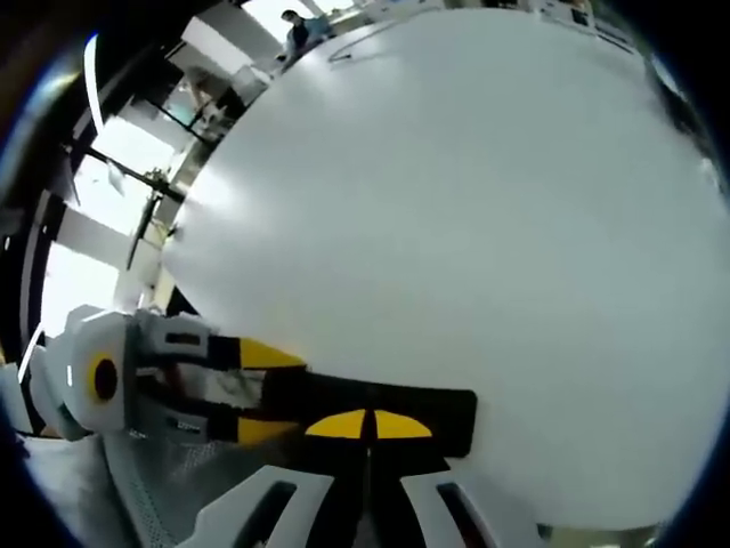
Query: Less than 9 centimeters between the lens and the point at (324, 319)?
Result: No
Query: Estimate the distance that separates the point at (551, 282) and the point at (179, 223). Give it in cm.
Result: 77.5 centimeters
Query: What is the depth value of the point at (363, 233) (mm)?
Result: 181 millimeters
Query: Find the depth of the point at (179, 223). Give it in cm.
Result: 50.6 centimeters
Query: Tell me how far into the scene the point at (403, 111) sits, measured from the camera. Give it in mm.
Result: 207 millimeters
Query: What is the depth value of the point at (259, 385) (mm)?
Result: 186 millimeters
